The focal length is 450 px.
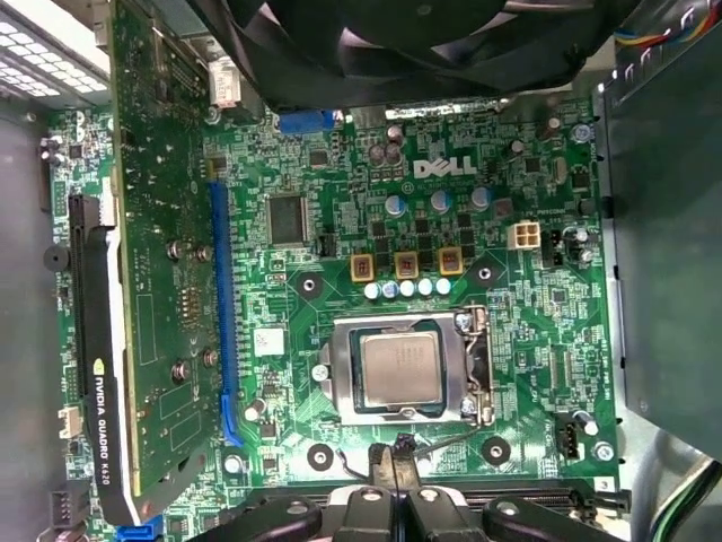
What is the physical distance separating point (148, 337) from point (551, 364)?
154 millimetres

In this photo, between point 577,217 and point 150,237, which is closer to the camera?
point 150,237

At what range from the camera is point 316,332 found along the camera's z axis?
19.4 cm

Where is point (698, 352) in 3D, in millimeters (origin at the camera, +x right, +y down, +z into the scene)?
(110, 24, 143)

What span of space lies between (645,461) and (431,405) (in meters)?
0.097

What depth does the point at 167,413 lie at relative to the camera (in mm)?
142

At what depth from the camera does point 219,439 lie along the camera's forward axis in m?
0.197

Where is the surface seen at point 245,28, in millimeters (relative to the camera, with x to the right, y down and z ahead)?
(-28, -61, 109)

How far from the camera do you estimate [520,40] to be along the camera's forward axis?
0.123 metres

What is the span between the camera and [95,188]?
0.202 meters

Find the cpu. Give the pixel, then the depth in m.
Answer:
(401, 370), 0.185 m

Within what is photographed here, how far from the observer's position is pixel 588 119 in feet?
0.608

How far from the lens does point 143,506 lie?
13.3cm

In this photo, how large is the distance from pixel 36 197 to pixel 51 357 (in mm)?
74

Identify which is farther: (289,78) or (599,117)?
(599,117)

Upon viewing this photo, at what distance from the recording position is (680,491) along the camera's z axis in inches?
6.81

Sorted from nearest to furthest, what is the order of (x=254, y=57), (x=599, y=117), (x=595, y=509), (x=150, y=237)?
(x=254, y=57) → (x=150, y=237) → (x=595, y=509) → (x=599, y=117)

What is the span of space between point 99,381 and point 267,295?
80mm
